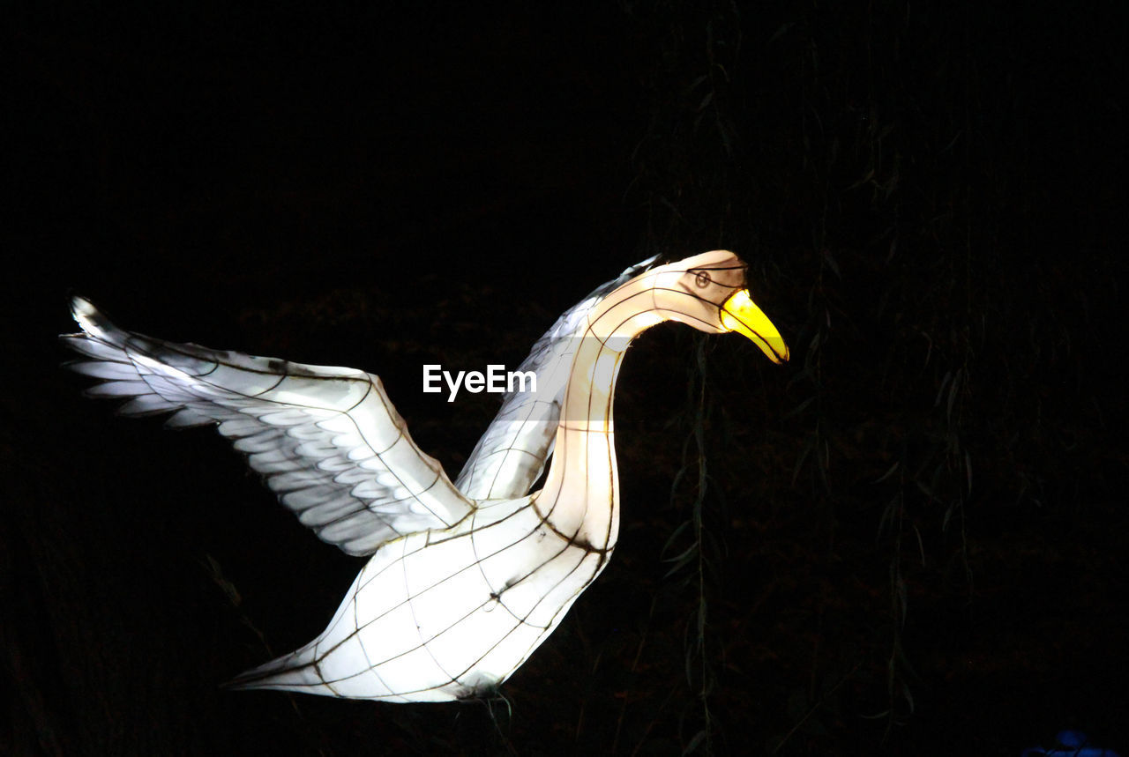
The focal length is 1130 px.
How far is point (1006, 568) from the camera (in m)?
3.940
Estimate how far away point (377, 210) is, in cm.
380.1
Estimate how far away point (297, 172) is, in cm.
372.0
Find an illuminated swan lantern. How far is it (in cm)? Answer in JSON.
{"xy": [407, 504], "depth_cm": 278.2}
